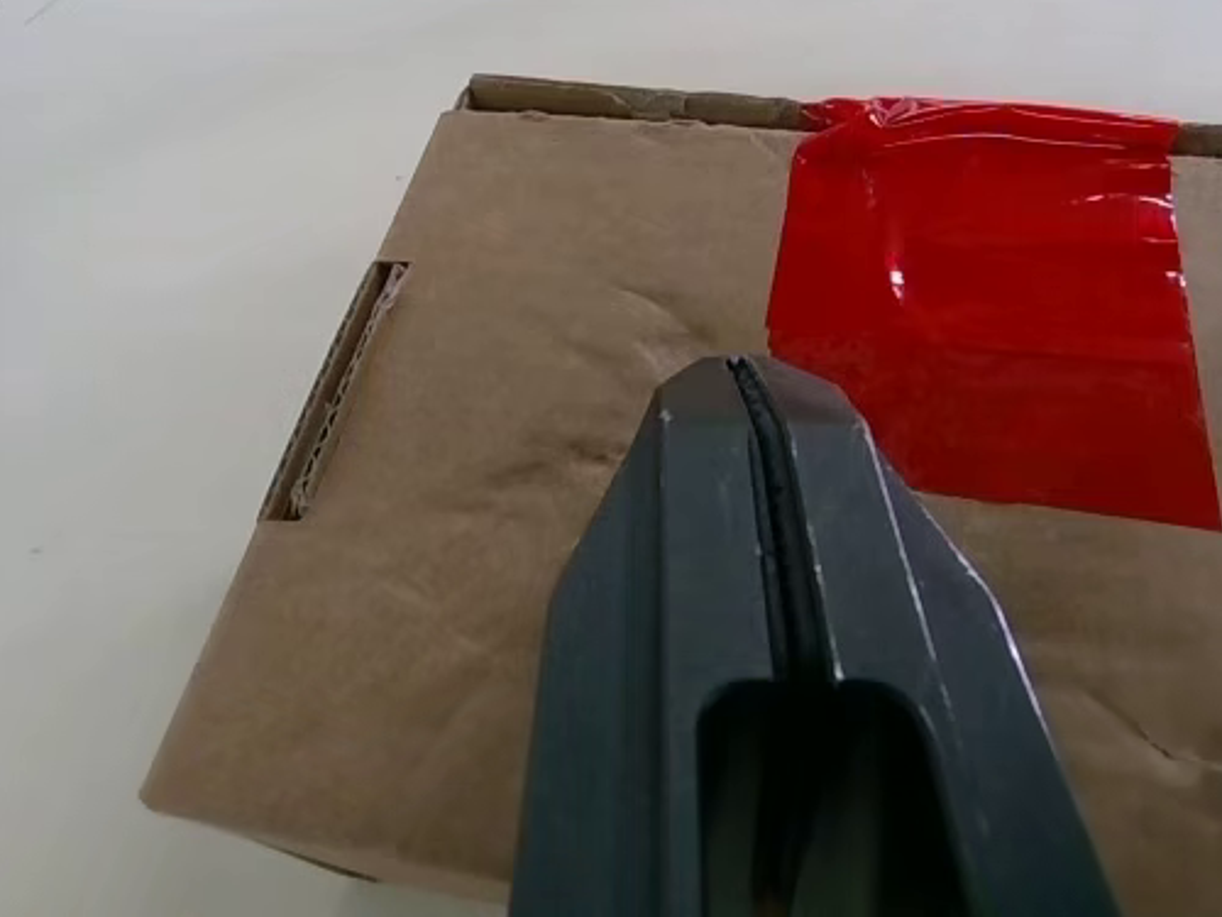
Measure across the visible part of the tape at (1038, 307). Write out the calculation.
Physical size ≈ 4.6 cm
Endpoints: (775, 278), (1191, 324)
Size in pixels = √((1191 − 775)² + (324 − 278)²) = 419 px
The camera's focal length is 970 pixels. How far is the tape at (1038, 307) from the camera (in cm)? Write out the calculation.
Distance = focal length × physical size / size in pixels = 970 × 4.6 / 419 = 10.6 cm
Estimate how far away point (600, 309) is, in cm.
11.3
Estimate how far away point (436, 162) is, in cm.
13.1
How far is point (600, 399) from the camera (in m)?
0.106
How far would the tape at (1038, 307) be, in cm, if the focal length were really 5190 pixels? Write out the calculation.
Distance = focal length × physical size / size in pixels = 5190 × 4.6 / 419 = 57.0 cm
